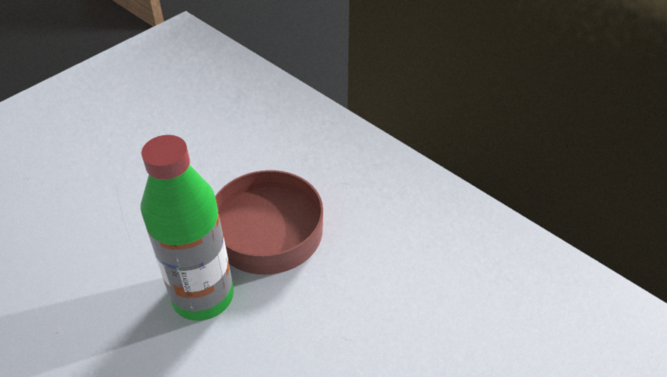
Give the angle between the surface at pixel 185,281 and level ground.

90 deg

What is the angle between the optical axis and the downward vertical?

43 deg

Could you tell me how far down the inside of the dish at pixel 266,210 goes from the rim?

21 millimetres

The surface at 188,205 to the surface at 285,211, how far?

172 millimetres

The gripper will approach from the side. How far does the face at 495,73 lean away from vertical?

0 deg

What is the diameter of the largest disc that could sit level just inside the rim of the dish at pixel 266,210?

98 millimetres

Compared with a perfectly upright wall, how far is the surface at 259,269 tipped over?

2 deg

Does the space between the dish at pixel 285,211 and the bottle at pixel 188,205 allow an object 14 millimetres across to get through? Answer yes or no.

no

